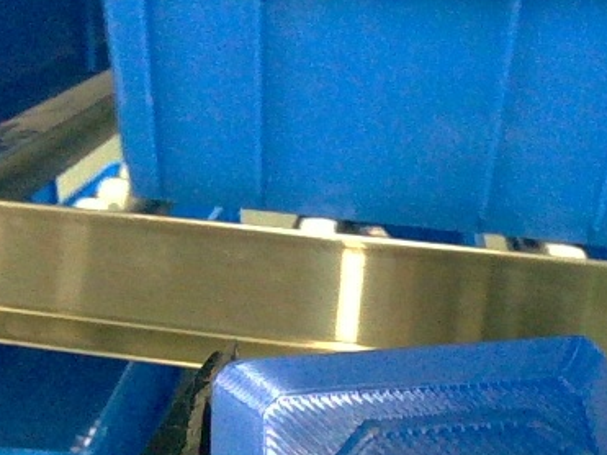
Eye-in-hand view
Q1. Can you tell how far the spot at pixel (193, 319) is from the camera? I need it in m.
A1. 0.382 m

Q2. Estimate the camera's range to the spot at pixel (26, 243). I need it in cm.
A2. 38.0 cm

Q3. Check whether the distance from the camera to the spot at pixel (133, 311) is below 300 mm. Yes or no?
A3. no

